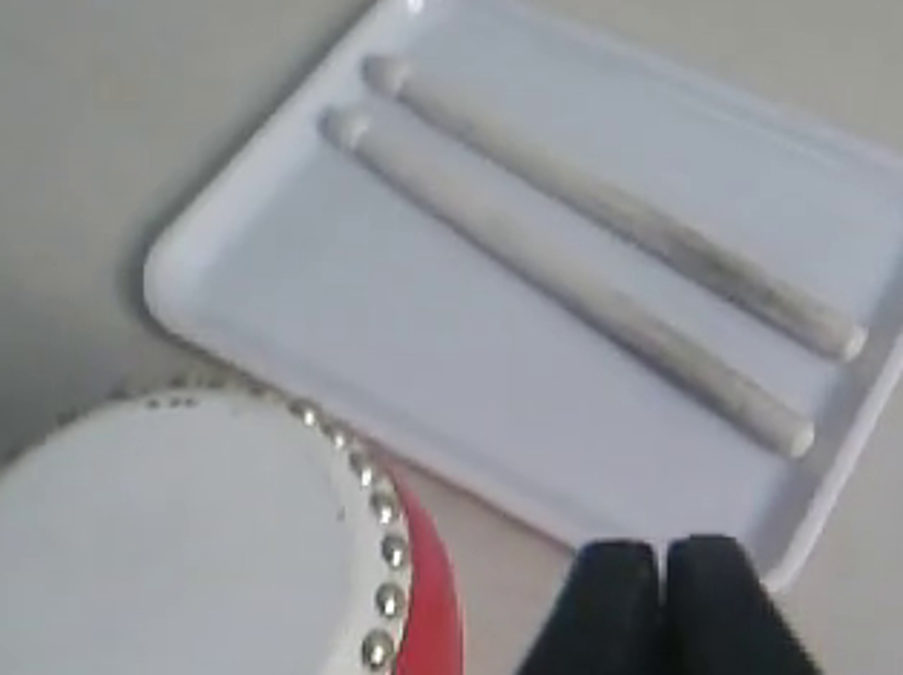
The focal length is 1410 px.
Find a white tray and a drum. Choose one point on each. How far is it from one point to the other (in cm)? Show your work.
White tray: at (294, 271), depth ≈ 53.5 cm
Drum: at (179, 636), depth ≈ 34.6 cm
Difference across the image ≈ 8.8 cm
Depth difference = 53.5 - 34.6 = 18.9 cm
Total distance = sqrt(difference across the image^2 + depth difference^2) = sqrt(8.8^2 + 18.9^2) = 20.8 cm
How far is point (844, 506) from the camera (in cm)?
47.8
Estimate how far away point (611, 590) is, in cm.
10.4
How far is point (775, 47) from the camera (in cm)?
60.1
